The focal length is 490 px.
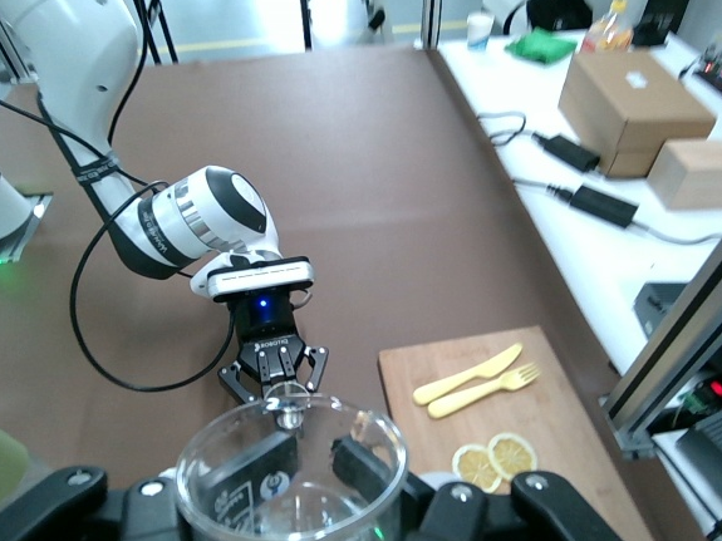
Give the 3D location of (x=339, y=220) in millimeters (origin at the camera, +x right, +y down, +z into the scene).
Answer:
(-40, -93, 904)

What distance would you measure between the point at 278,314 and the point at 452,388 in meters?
0.252

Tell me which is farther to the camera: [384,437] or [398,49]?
[398,49]

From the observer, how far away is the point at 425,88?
1.250m

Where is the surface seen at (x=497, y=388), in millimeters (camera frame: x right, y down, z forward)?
(178, 153, 634)

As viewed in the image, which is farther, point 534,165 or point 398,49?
point 398,49

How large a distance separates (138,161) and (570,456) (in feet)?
3.245

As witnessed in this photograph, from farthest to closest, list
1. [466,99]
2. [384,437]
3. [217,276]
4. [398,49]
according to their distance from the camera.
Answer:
[398,49]
[466,99]
[217,276]
[384,437]

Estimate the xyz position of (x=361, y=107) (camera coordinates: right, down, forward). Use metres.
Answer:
(0.000, -0.401, 1.190)

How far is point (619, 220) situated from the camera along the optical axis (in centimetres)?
87.6

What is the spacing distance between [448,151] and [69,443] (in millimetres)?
862

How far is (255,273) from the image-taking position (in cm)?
53.9

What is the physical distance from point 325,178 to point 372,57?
590 millimetres

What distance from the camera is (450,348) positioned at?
682 mm

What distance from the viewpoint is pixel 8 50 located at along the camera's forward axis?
1296 millimetres

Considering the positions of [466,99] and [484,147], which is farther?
[466,99]

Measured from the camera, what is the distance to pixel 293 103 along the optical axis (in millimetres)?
1213

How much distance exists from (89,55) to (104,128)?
0.271ft

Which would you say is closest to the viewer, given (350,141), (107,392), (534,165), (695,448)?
(695,448)

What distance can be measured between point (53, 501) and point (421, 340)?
2.113 ft

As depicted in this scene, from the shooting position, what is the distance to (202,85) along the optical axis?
4.233 feet

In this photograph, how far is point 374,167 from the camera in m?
1.014

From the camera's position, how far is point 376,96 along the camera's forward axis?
1.229 meters
